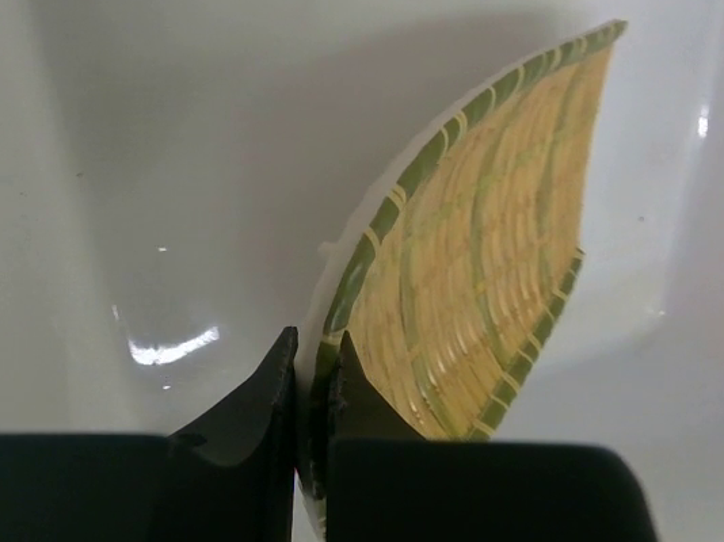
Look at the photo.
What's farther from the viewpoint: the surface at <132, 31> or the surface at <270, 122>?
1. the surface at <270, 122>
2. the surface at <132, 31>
1
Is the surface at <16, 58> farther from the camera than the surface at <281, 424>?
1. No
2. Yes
2
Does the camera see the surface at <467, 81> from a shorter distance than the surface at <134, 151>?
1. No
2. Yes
1
